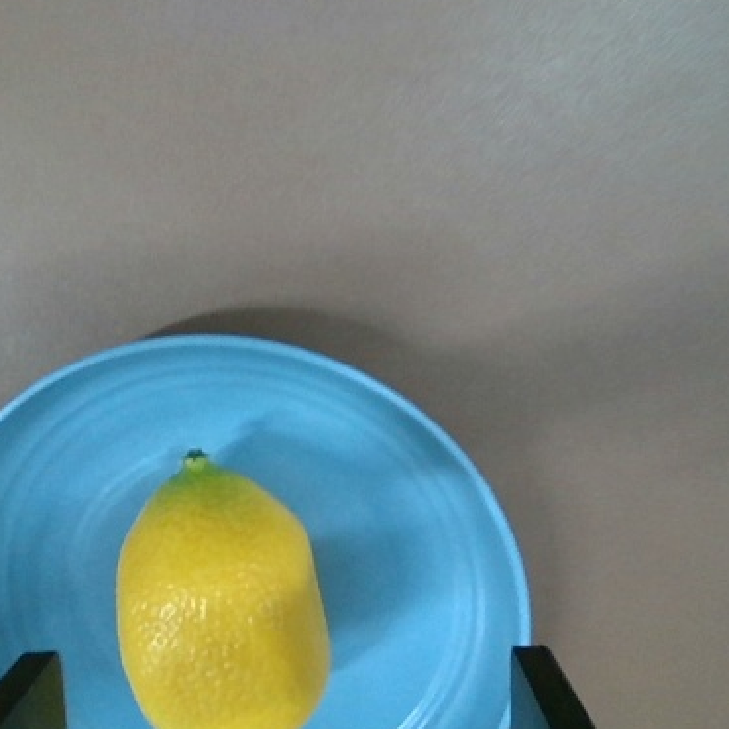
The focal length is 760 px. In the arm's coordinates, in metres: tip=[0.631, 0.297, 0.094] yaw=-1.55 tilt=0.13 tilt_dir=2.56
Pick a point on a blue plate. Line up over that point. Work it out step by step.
Blue plate: at (0, 519)
Going straight down, the gripper lands at: (323, 502)
Error right in the picture ≈ -0.106 m
Error up in the picture ≈ -0.005 m
Picture right, in the arm's axes = (cos(yaw), sin(yaw)) = (cos(-1.55), sin(-1.55)) = (0.021, -1.000)
Picture up, in the arm's axes = (-sin(yaw), cos(yaw)) = (1.000, 0.021)
Move = error right × picture right + error up × picture up = -0.106 × (0.021, -1.000) + (-0.005) × (1.000, 0.021) = (-0.007, 0.106) m
Target = tip + move = (0.631, 0.297) + (-0.007, 0.106) = (0.624, 0.403) m
Length of the move = √((-0.007)² + 0.106²) = 0.106 m
Already lined up (within 0.02 m)? 0.106 ≥ 0.02, so no
